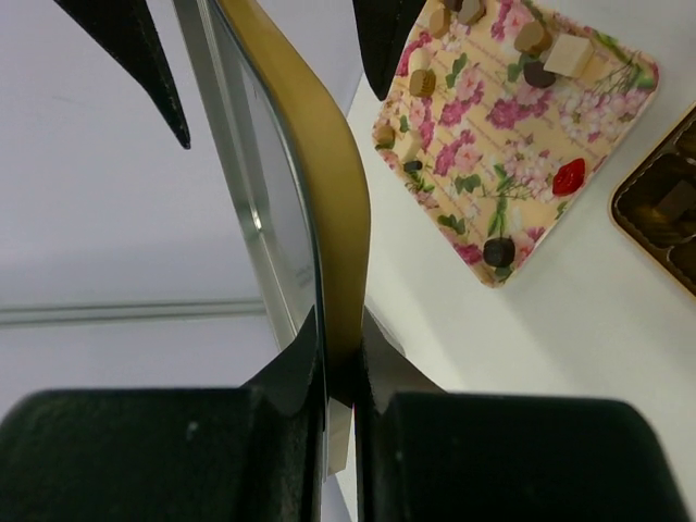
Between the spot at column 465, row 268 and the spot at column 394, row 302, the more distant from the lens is the spot at column 394, row 302.
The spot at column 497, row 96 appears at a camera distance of 399 millimetres.
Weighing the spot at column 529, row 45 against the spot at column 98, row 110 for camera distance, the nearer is the spot at column 529, row 45.
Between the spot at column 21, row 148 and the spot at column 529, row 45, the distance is 606 millimetres.
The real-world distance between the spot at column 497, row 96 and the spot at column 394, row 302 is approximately 268 millimetres.
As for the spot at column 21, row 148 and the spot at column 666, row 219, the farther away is the spot at column 21, row 148.
